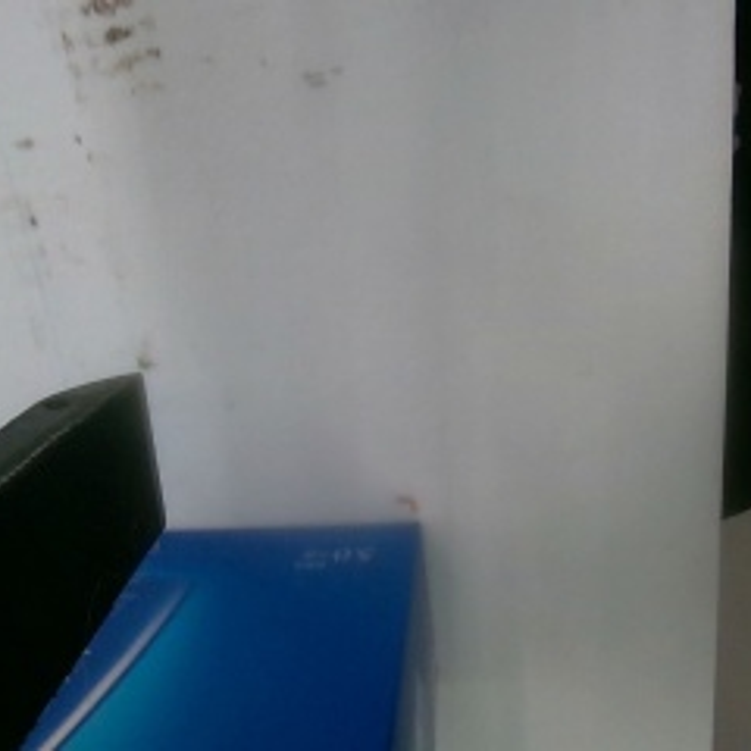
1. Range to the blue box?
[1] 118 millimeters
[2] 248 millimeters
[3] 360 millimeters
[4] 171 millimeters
2
